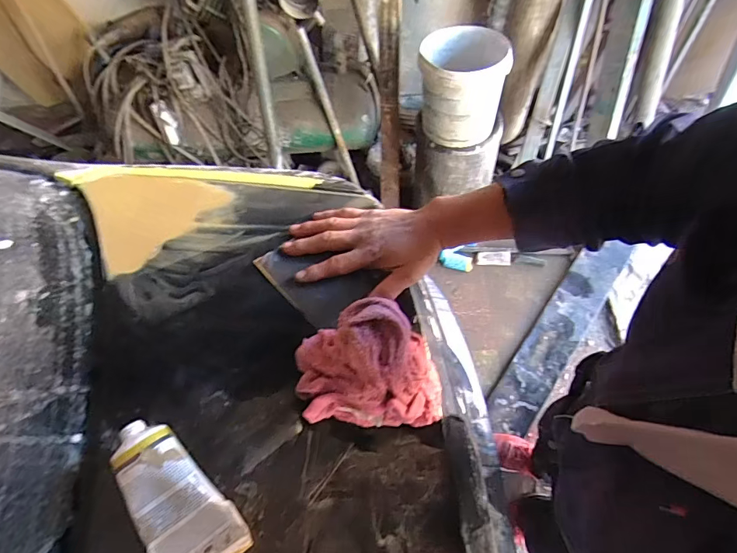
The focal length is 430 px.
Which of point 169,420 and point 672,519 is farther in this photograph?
point 169,420

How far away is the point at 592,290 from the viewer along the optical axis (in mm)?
1587

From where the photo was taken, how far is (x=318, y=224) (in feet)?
1.864

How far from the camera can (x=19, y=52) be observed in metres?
1.697

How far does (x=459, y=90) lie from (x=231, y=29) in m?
0.818

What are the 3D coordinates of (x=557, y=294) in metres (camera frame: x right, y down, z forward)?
(0.695, 0.067, 1.593)

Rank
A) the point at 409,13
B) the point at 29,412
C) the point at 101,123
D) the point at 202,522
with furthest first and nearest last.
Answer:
the point at 101,123 > the point at 409,13 > the point at 29,412 > the point at 202,522

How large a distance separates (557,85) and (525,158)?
0.312 meters

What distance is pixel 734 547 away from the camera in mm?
199

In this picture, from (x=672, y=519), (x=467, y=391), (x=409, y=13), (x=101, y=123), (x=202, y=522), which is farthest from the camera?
(x=101, y=123)

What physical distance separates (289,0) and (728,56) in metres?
1.708

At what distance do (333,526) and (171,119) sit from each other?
162.9 cm

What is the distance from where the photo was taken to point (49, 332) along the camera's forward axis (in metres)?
0.479

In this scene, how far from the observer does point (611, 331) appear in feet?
5.032

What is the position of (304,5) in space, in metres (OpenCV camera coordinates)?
(-0.193, -0.812, 1.298)

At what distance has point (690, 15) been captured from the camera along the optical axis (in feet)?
5.395

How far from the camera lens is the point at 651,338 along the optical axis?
30.0 cm

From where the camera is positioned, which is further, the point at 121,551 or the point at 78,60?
the point at 78,60

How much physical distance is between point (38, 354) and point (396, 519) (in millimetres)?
410

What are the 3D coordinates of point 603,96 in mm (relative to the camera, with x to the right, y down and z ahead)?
(998, -765, 1842)

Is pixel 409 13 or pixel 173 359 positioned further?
pixel 409 13

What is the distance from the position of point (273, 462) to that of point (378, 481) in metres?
0.105

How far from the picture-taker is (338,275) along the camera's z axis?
1.750ft
